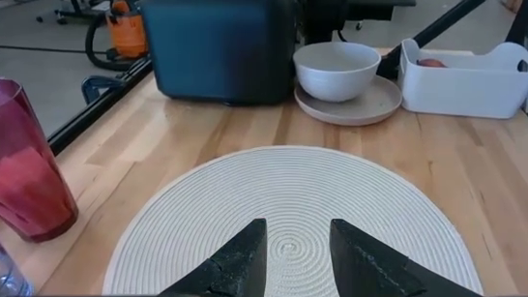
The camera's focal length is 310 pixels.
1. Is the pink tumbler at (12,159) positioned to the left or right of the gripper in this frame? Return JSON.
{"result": "left"}
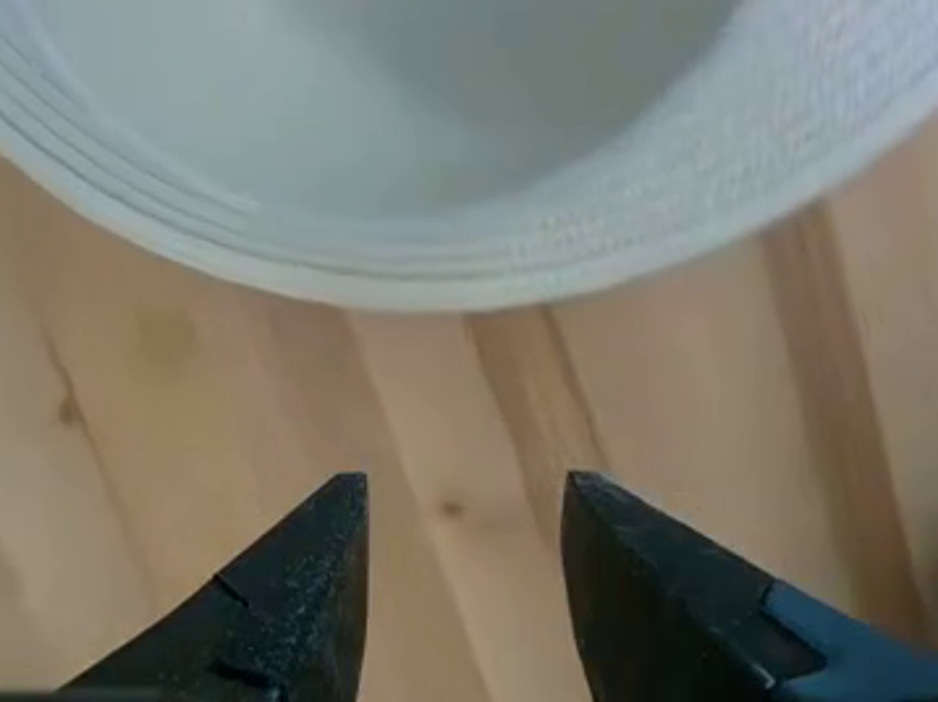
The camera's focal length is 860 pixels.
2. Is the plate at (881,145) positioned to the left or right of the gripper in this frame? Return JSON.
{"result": "right"}
